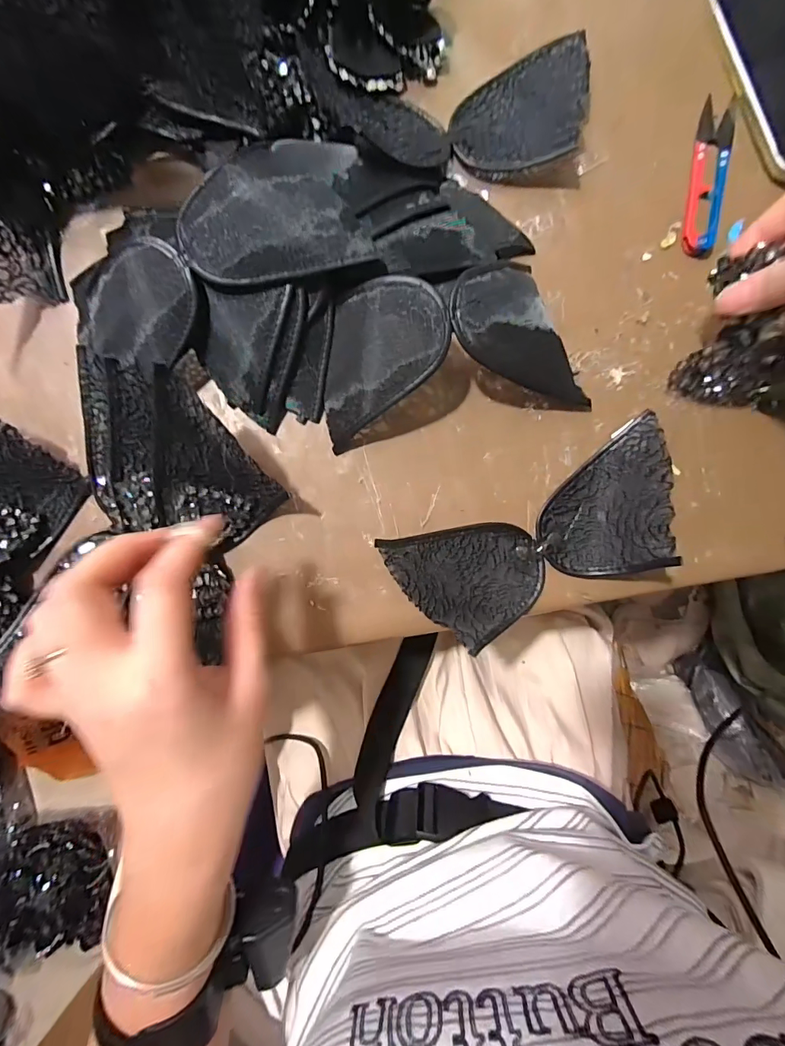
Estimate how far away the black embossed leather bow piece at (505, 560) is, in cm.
29.4
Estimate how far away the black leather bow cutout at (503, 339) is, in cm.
29.0
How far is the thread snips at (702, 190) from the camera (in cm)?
31.4
